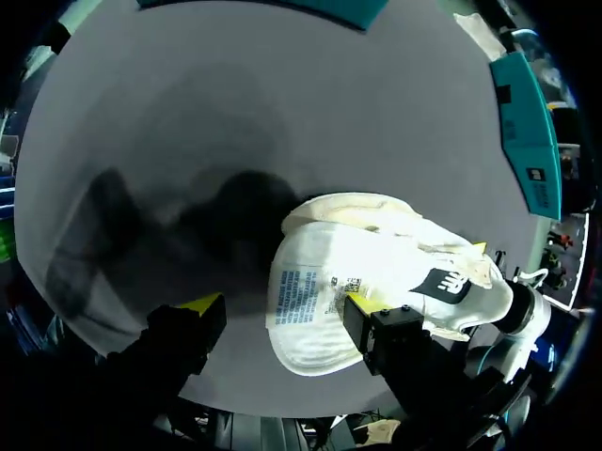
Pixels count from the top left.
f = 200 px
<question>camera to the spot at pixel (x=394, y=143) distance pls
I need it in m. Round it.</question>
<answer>0.18</answer>
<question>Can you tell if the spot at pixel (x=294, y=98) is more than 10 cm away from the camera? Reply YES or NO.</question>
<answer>YES</answer>
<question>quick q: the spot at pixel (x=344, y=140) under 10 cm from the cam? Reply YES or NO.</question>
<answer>NO</answer>
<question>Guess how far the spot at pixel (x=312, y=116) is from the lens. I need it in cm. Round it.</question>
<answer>16</answer>
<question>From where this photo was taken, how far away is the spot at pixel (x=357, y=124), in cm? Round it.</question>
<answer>17</answer>
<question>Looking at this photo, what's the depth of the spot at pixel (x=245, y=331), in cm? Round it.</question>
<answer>19</answer>
